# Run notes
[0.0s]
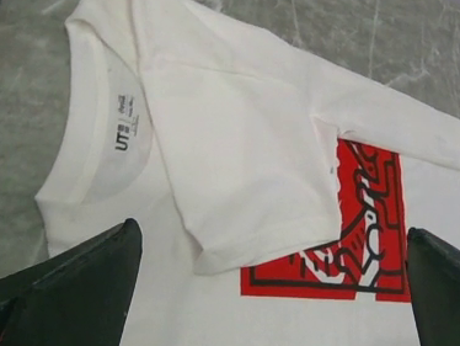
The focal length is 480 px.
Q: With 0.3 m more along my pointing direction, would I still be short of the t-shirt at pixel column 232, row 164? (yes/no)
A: no
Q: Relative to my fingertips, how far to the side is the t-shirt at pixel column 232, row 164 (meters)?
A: left: 0.052 m
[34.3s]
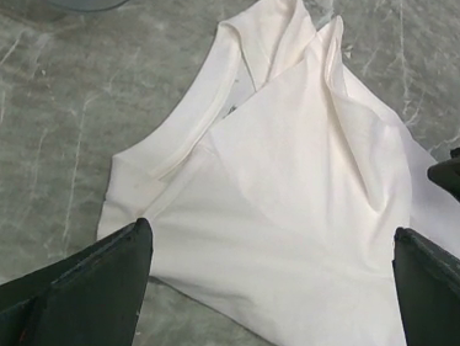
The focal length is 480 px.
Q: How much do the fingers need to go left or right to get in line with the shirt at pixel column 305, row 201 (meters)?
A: right: 0.016 m
